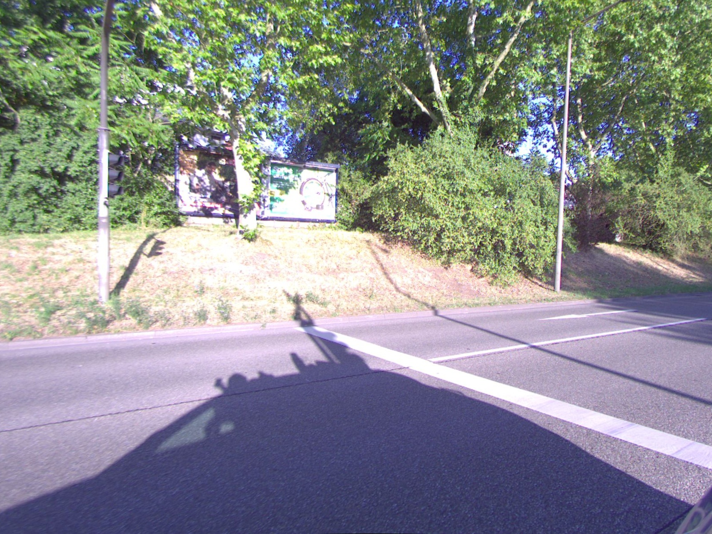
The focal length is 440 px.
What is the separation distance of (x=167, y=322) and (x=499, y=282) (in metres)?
12.4

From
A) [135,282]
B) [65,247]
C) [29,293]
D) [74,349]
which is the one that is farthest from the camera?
[65,247]

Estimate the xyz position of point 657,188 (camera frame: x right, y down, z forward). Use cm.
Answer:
(1957, -491, 2774)

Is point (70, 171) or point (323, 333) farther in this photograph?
point (70, 171)

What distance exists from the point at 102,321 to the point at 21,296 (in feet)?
8.68

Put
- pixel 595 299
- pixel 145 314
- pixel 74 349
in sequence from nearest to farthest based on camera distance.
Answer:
pixel 74 349 → pixel 145 314 → pixel 595 299

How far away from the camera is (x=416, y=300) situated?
12.3 m

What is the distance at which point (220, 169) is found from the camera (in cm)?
1975

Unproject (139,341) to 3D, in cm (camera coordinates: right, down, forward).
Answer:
(-353, 118, 738)

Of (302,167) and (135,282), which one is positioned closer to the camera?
(135,282)

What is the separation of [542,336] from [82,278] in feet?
33.1

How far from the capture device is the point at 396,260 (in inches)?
664

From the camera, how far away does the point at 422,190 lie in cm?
1612

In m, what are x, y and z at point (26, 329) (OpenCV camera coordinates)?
(-5.24, 0.95, 7.29)

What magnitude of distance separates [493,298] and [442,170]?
5.08 meters

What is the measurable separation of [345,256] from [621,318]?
8878mm

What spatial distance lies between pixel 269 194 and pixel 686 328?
1679cm

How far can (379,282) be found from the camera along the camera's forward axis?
1429 cm

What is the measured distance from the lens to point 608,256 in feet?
81.3

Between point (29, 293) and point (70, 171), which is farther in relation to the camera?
point (70, 171)

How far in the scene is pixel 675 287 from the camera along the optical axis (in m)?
19.6

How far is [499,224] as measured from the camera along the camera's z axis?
15.8 meters

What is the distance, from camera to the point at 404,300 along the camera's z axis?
40.0ft
